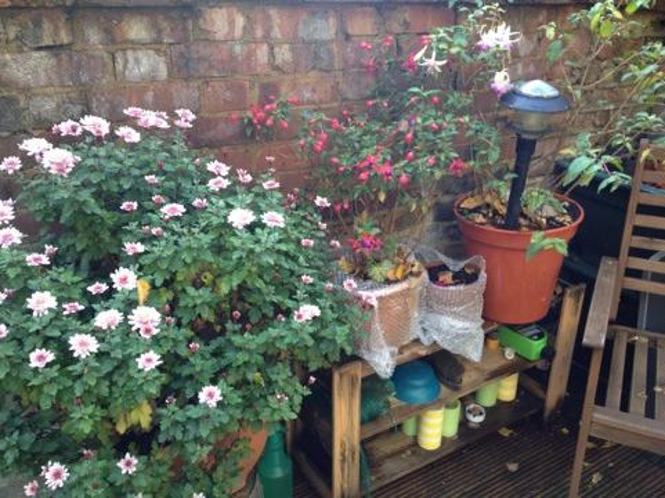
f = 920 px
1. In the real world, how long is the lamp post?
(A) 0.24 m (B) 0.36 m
B
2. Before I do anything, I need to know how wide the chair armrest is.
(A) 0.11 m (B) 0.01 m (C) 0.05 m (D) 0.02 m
C
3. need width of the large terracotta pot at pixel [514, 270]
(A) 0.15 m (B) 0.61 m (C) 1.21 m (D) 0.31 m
D
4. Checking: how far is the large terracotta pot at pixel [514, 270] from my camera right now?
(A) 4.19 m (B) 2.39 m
B
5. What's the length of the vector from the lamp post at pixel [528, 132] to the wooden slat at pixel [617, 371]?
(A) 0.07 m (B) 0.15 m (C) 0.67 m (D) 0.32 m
C
